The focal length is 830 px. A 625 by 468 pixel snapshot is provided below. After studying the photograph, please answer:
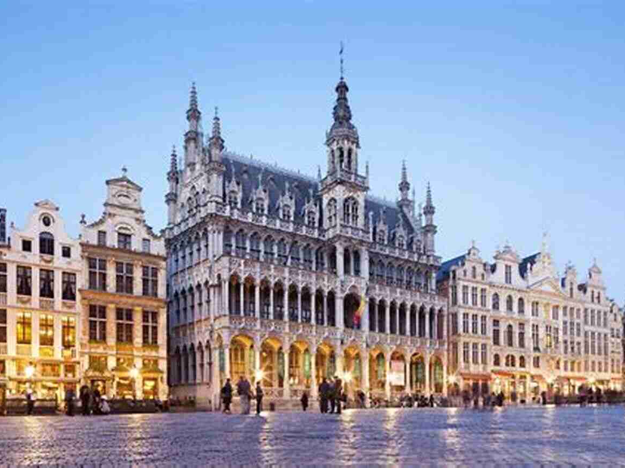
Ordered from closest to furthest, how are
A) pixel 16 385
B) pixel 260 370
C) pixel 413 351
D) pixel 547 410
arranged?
pixel 547 410
pixel 16 385
pixel 260 370
pixel 413 351

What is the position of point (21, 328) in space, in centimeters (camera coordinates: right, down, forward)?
(-1914, 625, 5462)

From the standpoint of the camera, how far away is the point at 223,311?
6290 cm

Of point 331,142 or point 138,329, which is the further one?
point 331,142

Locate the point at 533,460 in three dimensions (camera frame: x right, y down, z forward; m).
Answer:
(3.27, 3.37, 12.20)

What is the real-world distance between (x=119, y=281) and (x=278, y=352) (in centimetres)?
1453

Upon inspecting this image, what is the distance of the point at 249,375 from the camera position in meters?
64.5

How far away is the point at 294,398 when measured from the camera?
66.1 meters

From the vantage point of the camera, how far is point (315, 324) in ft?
229

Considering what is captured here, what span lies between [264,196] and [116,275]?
14843 millimetres

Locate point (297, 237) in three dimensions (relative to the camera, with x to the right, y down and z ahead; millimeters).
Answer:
(-1295, 277, 70835)

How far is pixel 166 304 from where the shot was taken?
6371 centimetres

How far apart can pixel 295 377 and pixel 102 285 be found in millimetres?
18644

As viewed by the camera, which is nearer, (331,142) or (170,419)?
(170,419)

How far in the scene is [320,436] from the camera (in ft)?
61.8

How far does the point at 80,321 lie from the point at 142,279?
624 centimetres

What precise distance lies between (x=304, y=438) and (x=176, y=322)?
53.5 m

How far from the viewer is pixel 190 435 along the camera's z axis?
20086 mm

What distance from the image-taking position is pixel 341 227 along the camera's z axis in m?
72.6

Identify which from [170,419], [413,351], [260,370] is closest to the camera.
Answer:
[170,419]

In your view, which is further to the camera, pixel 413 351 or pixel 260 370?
pixel 413 351

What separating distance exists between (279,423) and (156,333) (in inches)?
1449

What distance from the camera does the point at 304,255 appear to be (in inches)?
2835
